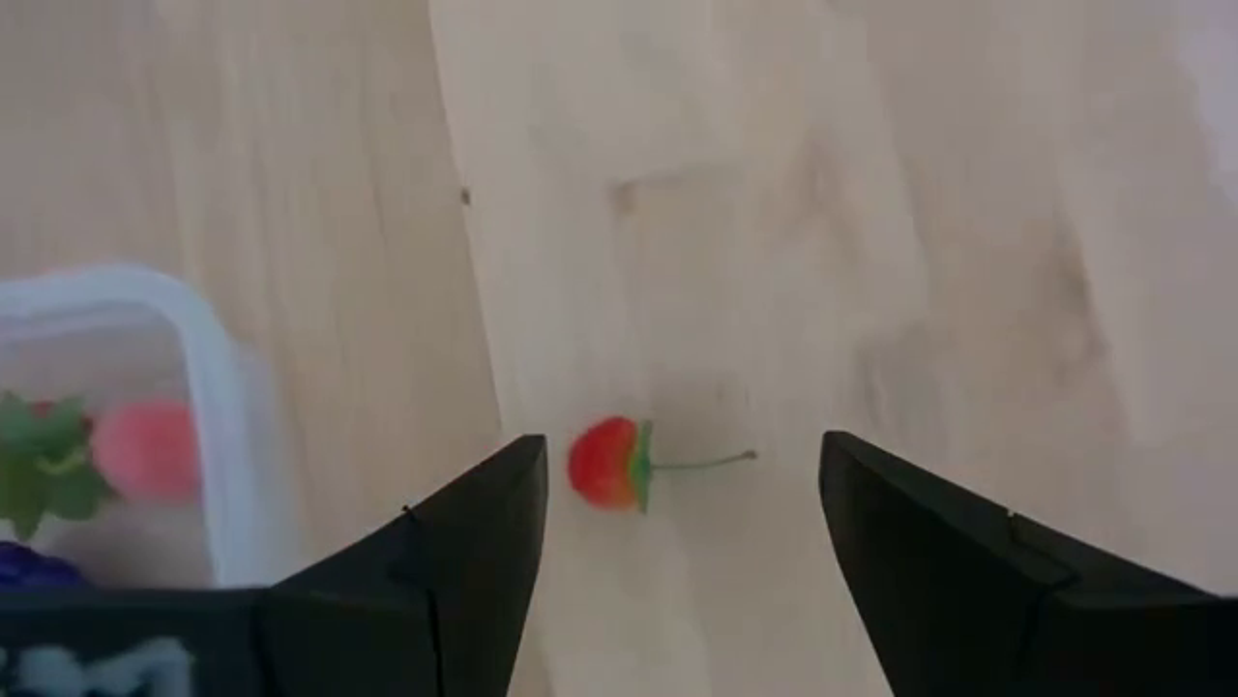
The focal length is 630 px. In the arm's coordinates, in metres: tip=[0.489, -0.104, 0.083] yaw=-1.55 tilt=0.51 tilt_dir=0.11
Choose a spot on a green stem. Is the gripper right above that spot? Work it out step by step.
Green stem: pixel (749, 454)
Going straight down, the gripper lands at: (670, 452)
Error right in the picture: about 0.024 m
Error up in the picture: about 0.000 m
Picture right, in the arm's axes = (cos(yaw), sin(yaw)) = (cos(-1.55), sin(-1.55)) = (0.021, -1.000)
Picture up, in the arm's axes = (-sin(yaw), cos(yaw)) = (1.000, 0.021)
Move = error right * picture right + error up * picture up = 0.024 * (0.021, -1.000) + 0.000 * (1.000, 0.021) = (0.001, -0.024) m
Goal = tip + move = (0.489, -0.104) + (0.001, -0.024) = (0.490, -0.128) m
Distance to move = sqrt(0.001^2 + (-0.024)^2) = 0.024 m
Lined up (within 0.02 m)? 0.024 >= 0.02, so no
